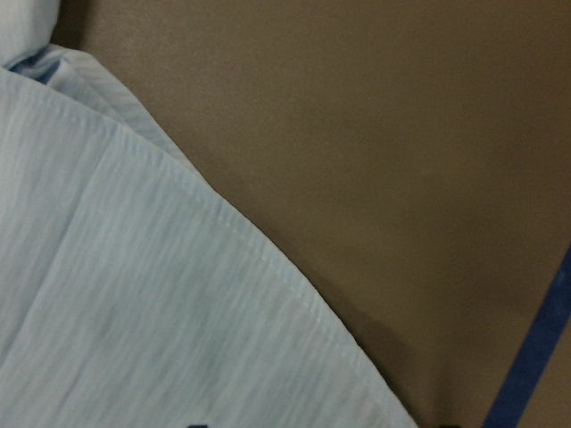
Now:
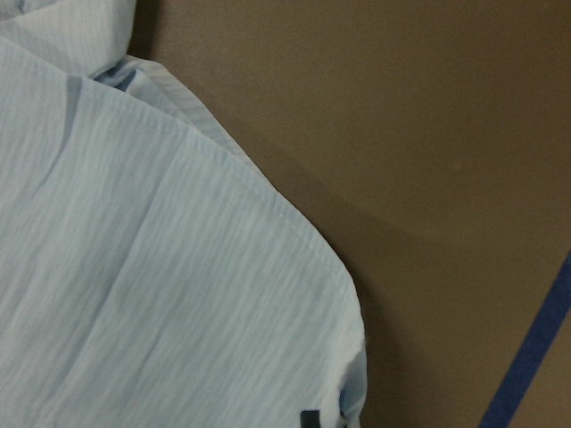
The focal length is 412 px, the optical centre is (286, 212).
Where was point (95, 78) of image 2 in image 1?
[10, 68]
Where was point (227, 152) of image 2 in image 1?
[163, 153]
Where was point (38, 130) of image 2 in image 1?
out of view
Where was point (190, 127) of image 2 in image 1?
[120, 124]
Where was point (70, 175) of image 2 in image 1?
out of view
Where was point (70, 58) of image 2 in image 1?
out of view
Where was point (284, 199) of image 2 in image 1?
[229, 207]
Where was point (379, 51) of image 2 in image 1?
[335, 42]
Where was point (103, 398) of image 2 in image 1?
out of view
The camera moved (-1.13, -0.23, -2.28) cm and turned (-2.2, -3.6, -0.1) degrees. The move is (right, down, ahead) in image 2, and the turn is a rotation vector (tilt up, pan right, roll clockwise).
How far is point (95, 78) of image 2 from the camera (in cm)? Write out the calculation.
Match in image 1: (10, 68)
Lens distortion: small
With the camera's turn undone = (10, 68) rotated by (2.2, 3.6, 0.1) degrees = (43, 56)
Disparity in x = 43 - 95 = -52 px
Pixels from centre = 43 - 286 = -243 px
Depth = (focal length * move right - pixels from centre * move ahead) / disparity = (412 * (-1.13) - (-243) * (-2.28)) / (-52) = (-465.56 - 554.04) / (-52) = -1019.6 / (-52) = 19.6 cm
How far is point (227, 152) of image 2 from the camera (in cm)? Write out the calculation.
Match in image 1: (163, 153)
Lens distortion: small
With the camera's turn undone = (163, 153) rotated by (2.2, 3.6, 0.1) degrees = (190, 138)
Disparity in x = 190 - 227 = -37 px
Pixels from centre = 190 - 286 = -96 px
Depth = (focal length * move right - pixels from centre * move ahead) / disparity = (412 * (-1.13) - (-96) * (-2.28)) / (-37) = (-465.56 - 218.88) / (-37) = -684.44 / (-37) = 18.5 cm
